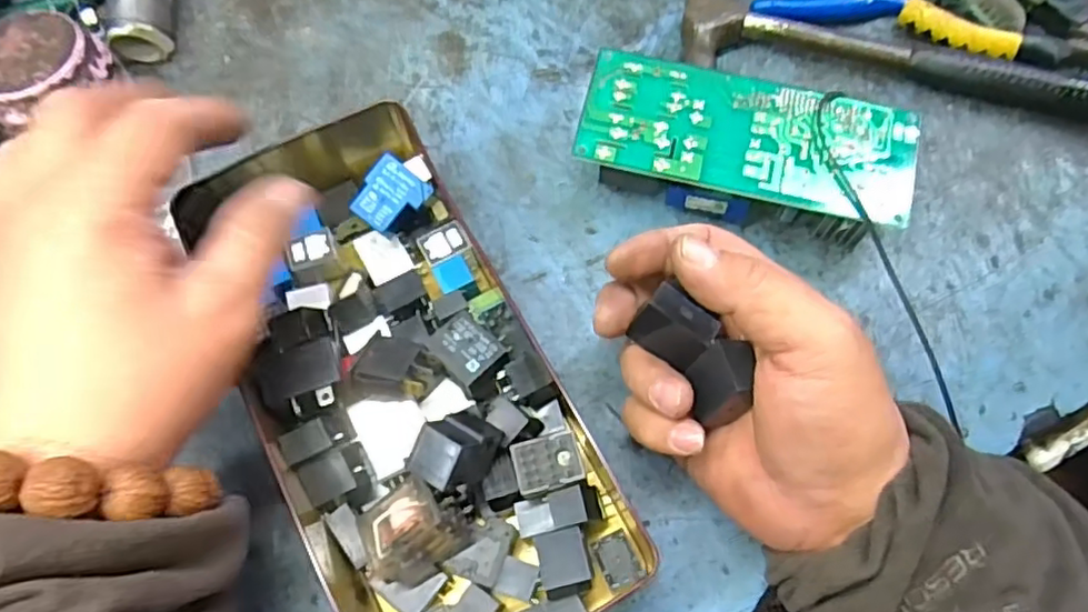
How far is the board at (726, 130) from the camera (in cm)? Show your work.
Endpoints: (580, 113), (916, 182)
Actual size ≈ 17.3 cm
Size in the image = √((916 - 580)² + (182 - 113)²) = 343 px
Focal length ≈ 700 px
Distance = focal length × actual size / size in the image = 700 × 17.3 / 343 = 35.3 cm
